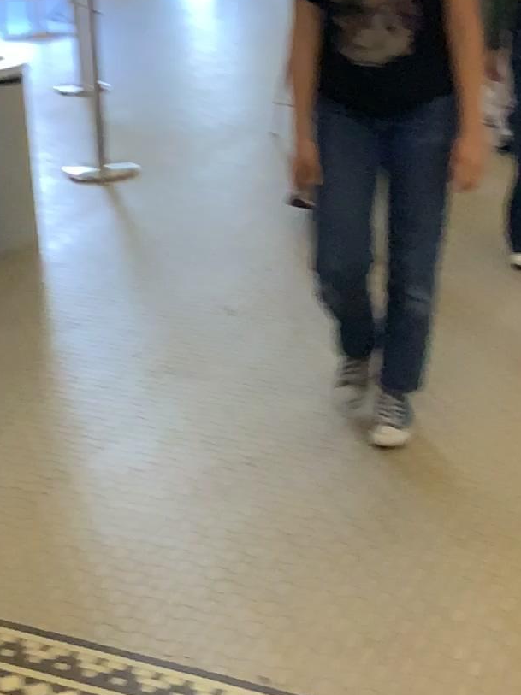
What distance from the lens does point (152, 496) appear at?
329 centimetres

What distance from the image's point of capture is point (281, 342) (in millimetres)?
4213

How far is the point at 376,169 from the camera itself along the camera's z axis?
3337 mm

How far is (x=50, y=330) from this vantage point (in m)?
4.36

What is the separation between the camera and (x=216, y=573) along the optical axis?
2955 mm

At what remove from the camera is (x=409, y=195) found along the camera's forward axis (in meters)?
3.34

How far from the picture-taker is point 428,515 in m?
3.16

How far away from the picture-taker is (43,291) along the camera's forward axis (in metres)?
4.69
